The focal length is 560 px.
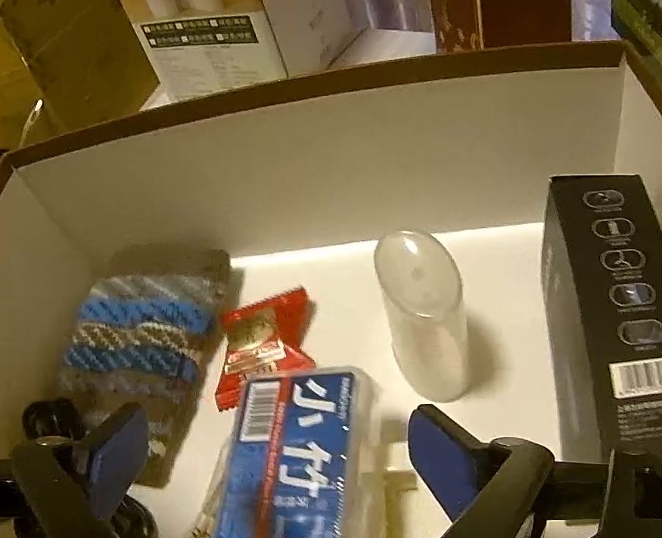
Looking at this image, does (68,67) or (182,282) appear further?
(68,67)

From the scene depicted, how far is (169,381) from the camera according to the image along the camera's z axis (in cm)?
27.7

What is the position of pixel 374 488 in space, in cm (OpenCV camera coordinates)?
(1.8, 8.4, 20.6)

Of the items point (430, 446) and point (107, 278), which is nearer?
point (430, 446)

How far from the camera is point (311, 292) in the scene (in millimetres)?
320

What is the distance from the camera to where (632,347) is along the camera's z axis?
0.172 metres

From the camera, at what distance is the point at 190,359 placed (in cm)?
29.0

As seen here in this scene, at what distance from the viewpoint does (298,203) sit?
309 millimetres

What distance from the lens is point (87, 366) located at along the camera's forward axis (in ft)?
0.961

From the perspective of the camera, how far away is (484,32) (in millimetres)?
311

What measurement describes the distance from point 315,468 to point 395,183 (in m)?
0.157

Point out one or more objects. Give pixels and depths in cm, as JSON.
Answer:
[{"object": "blue-labelled floss pick box", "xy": [296, 459], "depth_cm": 20.2}]

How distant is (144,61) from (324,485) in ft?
3.965

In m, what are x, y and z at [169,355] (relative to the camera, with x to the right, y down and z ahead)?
(-0.084, 0.045, 0.285)

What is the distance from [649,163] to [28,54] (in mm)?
1002

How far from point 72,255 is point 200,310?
0.362 ft

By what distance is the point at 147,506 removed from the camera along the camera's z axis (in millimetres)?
257

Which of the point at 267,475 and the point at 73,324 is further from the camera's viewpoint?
the point at 73,324
